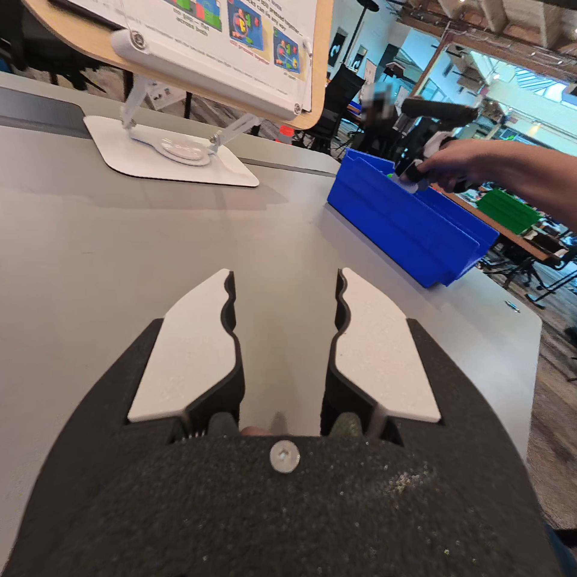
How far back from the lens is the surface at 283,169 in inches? 21.5 in
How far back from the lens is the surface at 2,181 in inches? 8.5 in
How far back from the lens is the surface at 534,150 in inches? 13.8 in
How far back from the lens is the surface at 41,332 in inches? 5.9 in
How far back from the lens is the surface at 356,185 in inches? 17.7 in
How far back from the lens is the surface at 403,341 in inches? 3.2 in
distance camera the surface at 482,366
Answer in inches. 12.6 in
